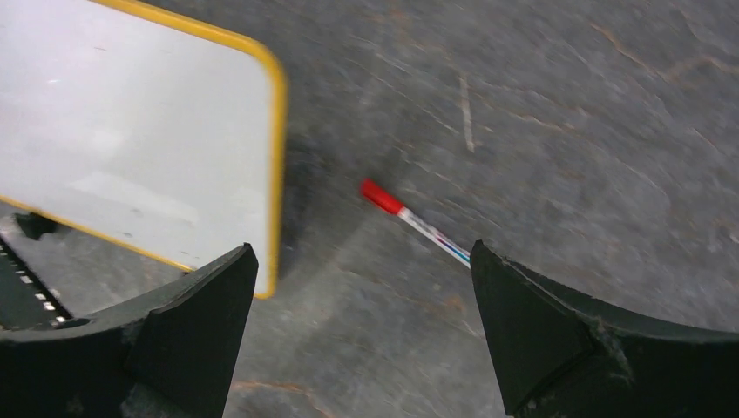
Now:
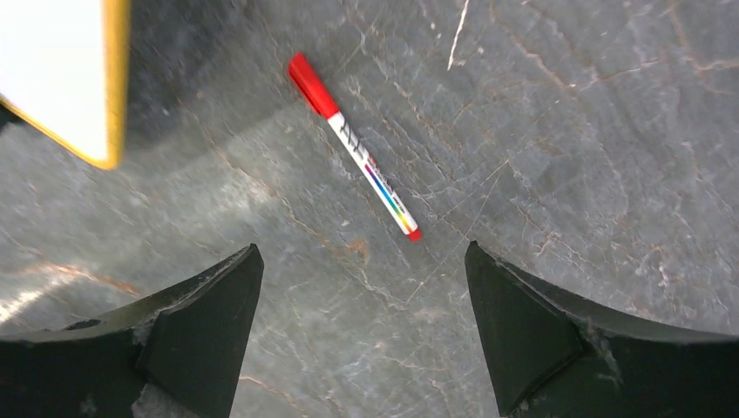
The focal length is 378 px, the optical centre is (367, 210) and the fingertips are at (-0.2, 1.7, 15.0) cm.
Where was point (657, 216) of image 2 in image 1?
[701, 196]
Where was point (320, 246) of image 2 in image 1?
[424, 310]
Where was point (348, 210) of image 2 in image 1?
[436, 276]
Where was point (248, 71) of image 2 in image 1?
[335, 202]
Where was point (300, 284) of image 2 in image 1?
[418, 347]
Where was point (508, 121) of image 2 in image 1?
[532, 169]
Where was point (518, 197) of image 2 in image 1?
[567, 221]
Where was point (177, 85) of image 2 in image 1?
[292, 228]
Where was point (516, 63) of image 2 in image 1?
[519, 128]
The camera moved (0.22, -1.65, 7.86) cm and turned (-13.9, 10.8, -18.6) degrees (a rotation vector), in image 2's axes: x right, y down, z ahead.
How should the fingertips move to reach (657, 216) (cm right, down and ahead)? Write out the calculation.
Same point in image 1: (701, 196)
Lens distortion: small
Corrected for the turn = (701, 196) rotated by (13.9, -10.8, 18.6) degrees = (596, 196)
Shift in x = 596 - 657 = -61 px
Pixels from centre = 596 - 367 = 229 px
Depth = (focal length * move right - pixels from centre * move ahead) / shift = (378 * 0.22 - 229 * 7.86) / (-61) = (83.16 - 1799.94) / (-61) = -1716.78 / (-61) = 28.1 cm
Right of the camera ~ 21.8 cm
Down from the camera ~ 0.4 cm
Offset = (right, down, depth) - fingertips = (21.8, 0.4, 28.1) - (-0.2, 1.7, 15.0) = (22.0, -1.3, 13.1) cm
If I closed now, would that point be between the fingertips? no
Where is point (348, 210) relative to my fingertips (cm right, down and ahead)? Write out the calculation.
Same point in image 1: (436, 276)
Lens distortion: small
Corrected for the turn = (436, 276) rotated by (13.9, -10.8, 18.6) degrees = (355, 191)
Shift in y = 191 - 210 = -19 px
Pixels from centre = 191 - 210 = -19 px
Depth = (focal length * move down - pixels from centre * move ahead) / shift = (378 * (-1.65) - (-19) * 7.86) / (-19) = (-623.7 - (-149.34)) / (-19) = -474.36 / (-19) = 25.0 cm
Right of the camera = (x - centre x) * depth / focal length = (348 - 367) * 25.0 / 378 = -1.3 cm
Down from the camera = (y - centre y) * depth / focal length = (210 - 210) * 25.0 / 378 = 0.0 cm
Offset = (right, down, depth) - fingertips = (-1.3, 0.0, 25.0) - (-0.2, 1.7, 15.0) = (-1.1, -1.7, 10.0) cm
If I closed now, would that point be between the fingertips? no
